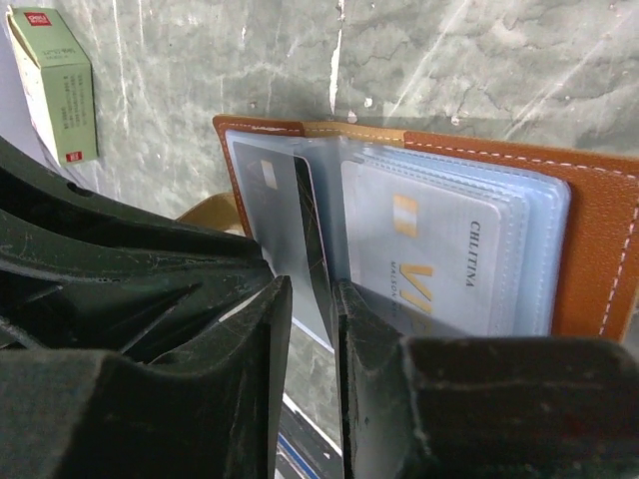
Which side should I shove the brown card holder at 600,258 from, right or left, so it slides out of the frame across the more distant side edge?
Right

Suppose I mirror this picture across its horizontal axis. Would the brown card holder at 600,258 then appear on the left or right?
Right

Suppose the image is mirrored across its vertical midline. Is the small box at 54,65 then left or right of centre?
Right

